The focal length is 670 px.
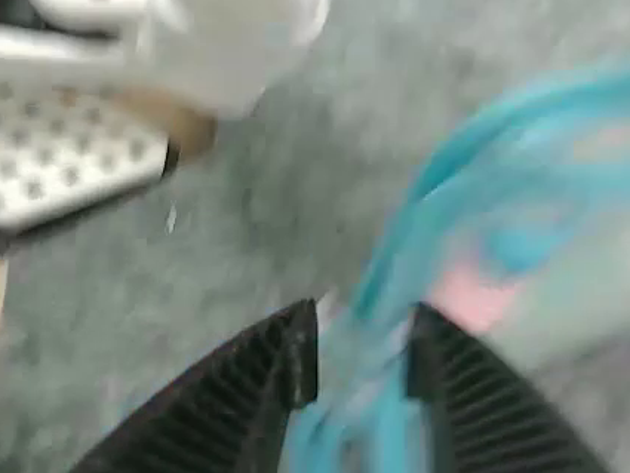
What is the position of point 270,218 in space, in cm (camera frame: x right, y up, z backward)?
(-1.5, 0.6, -23.3)

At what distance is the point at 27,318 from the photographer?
0.696 feet

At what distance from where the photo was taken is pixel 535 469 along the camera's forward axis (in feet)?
0.288

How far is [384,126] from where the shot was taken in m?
0.248

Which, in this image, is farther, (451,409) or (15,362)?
(15,362)

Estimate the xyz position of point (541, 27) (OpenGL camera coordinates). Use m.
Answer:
(0.095, 0.088, -0.273)

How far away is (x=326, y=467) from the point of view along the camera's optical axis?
0.226 meters

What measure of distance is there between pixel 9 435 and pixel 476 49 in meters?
0.211

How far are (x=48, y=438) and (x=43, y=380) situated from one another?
0.017 m

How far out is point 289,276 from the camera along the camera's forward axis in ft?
0.761

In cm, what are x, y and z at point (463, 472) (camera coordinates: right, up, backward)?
(2.0, -3.1, -8.8)

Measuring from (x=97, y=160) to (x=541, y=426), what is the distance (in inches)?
6.59

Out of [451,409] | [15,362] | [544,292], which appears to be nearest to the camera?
[451,409]

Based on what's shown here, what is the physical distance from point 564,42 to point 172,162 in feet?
0.559

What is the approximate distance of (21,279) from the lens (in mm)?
213

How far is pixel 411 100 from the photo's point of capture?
253 mm

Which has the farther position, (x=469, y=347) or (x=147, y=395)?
(x=147, y=395)

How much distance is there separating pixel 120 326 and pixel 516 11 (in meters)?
0.197

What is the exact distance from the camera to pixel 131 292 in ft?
0.720

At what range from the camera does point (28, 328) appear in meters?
0.212

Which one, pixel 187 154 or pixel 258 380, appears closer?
pixel 258 380

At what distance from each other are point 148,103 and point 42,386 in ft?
0.305

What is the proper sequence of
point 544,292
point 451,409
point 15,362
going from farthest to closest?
point 544,292 → point 15,362 → point 451,409
